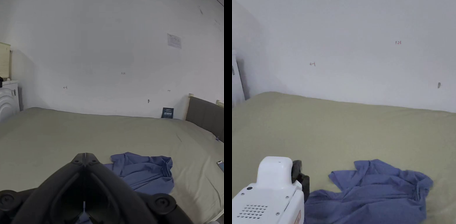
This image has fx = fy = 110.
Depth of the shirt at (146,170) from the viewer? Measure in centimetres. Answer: It's roughly 46.2 centimeters from the lens.
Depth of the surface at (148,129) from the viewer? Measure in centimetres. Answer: It's roughly 94.7 centimeters from the lens.
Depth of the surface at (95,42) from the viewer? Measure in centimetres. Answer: It's roughly 107.0 centimeters from the lens.
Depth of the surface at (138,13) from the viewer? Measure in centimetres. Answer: It's roughly 100.3 centimeters from the lens.
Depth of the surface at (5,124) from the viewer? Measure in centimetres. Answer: It's roughly 62.5 centimeters from the lens.
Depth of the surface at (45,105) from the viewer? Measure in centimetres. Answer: It's roughly 120.7 centimeters from the lens.
